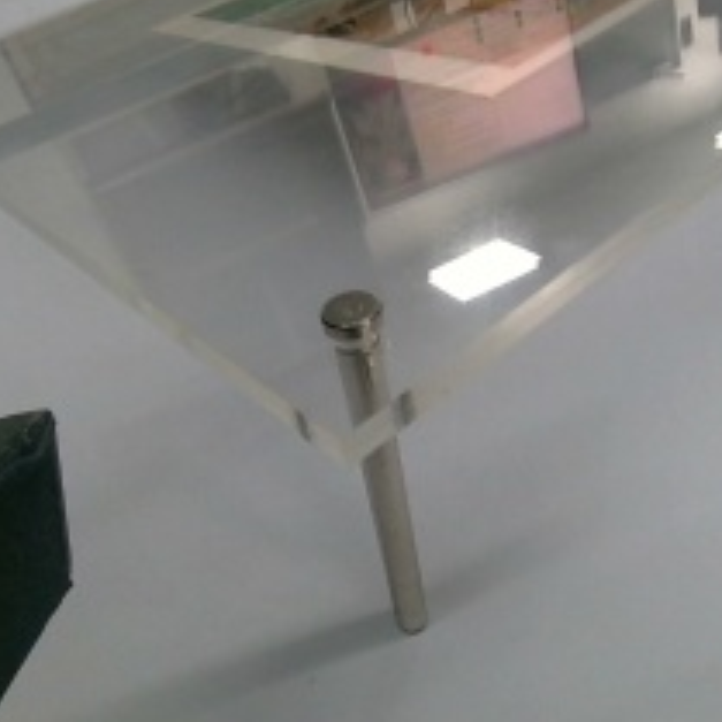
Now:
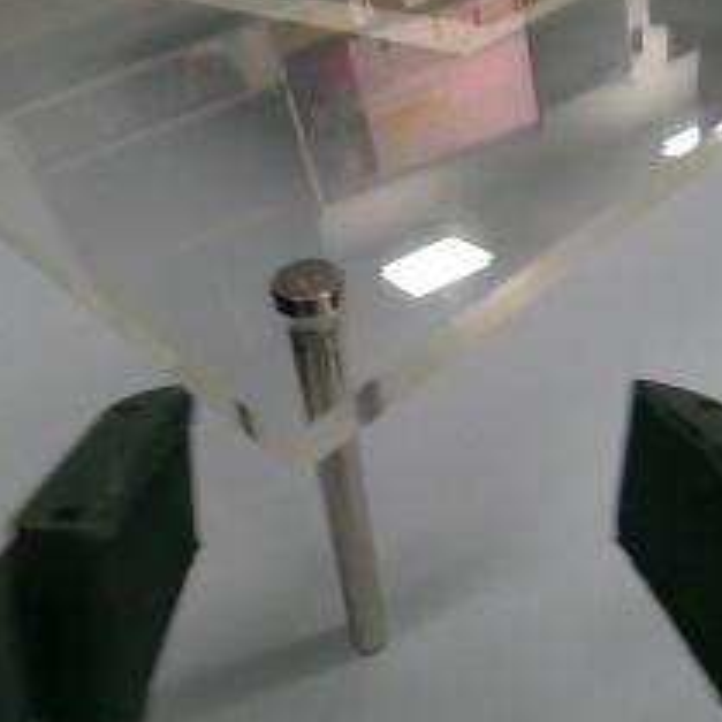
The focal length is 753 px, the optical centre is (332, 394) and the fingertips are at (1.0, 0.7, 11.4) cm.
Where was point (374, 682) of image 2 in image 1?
[418, 662]
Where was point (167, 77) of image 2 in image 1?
[215, 93]
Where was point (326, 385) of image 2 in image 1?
[369, 395]
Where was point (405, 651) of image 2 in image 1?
[450, 631]
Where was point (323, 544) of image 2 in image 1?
[369, 533]
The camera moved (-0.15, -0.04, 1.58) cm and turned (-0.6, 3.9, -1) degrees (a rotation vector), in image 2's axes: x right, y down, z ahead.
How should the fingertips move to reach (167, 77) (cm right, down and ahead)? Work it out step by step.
Same point in image 1: (215, 93)
Lens distortion: small
Corrected for the turn = (215, 93) rotated by (0.6, -3.9, 1) degrees = (167, 77)
Disparity in x = 167 − 167 = 0 px, too small to triangulate
Estimated depth ≈ 21.8 cm
Right of the camera = (x − centre x) × depth ÷ focal length = (167 − 332) × 21.8 ÷ 753 = -4.8 cm
Down from the camera = (y − centre y) × depth ÷ focal length = (77 − 394) × 21.8 ÷ 753 = -9.2 cm
From the fingertips = (right, down, depth) − fingertips = (-4.8, -9.2, 21.8) − (1.0, 0.7, 11.4) = (-5.8, -9.9, 10.4) cm
Between the fingers? no
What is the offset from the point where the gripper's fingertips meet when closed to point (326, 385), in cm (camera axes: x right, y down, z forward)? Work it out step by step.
Same point in image 1: (369, 395)
Lens distortion: small
Corrected for the turn = (369, 395) rotated by (0.6, -3.9, 1) degrees = (318, 387)
Disparity in x = 318 − 326 = -8 px, too small to triangulate
Estimated depth ≈ 8.2 cm
Right of the camera = (x − centre x) × depth ÷ focal length = (326 − 332) × 8.2 ÷ 753 = -0.1 cm
Down from the camera = (y − centre y) × depth ÷ focal length = (385 − 394) × 8.2 ÷ 753 = -0.1 cm
From the fingertips = (right, down, depth) − fingertips = (-0.1, -0.1, 8.2) − (1.0, 0.7, 11.4) = (-1.1, -0.8, -3.2) cm
Between the fingers? maybe
